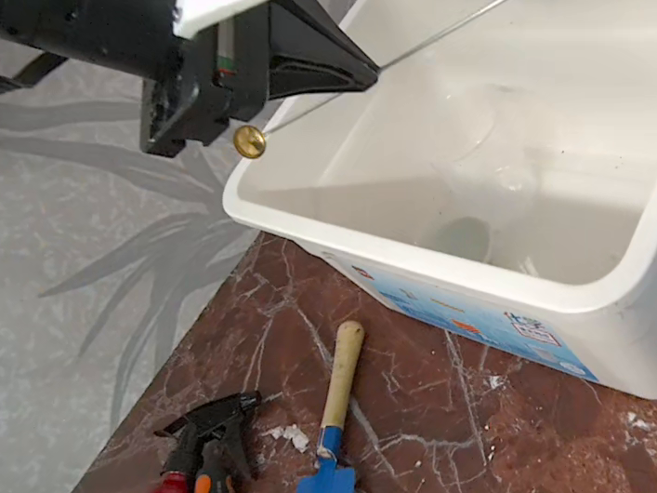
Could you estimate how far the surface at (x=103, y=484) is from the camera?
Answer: Looks like 26.8 inches.
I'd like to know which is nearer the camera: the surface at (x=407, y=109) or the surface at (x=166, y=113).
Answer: The surface at (x=166, y=113) is nearer.
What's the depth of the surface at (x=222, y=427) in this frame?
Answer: Roughly 23.4 inches from the viewpoint.
